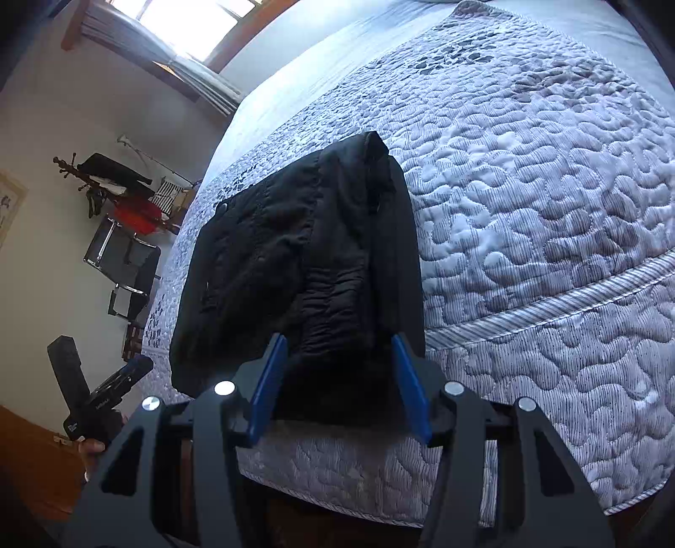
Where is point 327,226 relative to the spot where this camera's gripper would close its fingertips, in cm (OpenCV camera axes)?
(-0.7, -6.5, 1.4)

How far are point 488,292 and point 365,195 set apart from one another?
10.5cm

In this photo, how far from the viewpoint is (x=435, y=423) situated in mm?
65

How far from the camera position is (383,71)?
15.65 inches

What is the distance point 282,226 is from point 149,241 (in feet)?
8.076

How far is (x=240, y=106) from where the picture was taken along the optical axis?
48.99 inches

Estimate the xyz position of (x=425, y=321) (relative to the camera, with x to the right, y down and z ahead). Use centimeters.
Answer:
(6.3, 3.1, 18.0)

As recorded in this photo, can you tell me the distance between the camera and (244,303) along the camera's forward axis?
0.161 m

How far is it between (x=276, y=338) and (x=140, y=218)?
247.3cm

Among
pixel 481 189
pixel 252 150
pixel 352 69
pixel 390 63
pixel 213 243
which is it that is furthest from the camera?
pixel 252 150

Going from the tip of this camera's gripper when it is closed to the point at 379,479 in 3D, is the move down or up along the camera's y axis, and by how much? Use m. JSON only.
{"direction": "down", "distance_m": 0.108}

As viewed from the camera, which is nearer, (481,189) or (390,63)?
(481,189)

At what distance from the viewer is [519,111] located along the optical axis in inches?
6.47

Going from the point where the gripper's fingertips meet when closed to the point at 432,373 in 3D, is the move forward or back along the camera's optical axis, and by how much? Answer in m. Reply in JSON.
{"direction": "back", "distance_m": 0.043}

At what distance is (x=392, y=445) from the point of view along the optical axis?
0.494 feet

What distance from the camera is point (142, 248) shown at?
1.646 meters

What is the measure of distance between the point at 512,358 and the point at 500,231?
0.086 m

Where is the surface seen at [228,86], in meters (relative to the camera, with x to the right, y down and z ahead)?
(-0.870, -1.514, 1.499)

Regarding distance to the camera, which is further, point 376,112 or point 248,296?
point 376,112

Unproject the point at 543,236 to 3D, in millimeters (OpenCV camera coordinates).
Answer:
(136, -27, 131)

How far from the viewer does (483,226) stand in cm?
16.6

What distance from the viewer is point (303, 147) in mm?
431

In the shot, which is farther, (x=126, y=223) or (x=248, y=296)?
(x=126, y=223)

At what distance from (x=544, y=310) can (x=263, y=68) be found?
7.310 feet

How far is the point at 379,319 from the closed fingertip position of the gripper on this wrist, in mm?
26

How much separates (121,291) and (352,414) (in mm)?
2213

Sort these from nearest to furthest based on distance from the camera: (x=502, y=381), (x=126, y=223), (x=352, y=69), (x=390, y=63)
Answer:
(x=502, y=381)
(x=390, y=63)
(x=352, y=69)
(x=126, y=223)
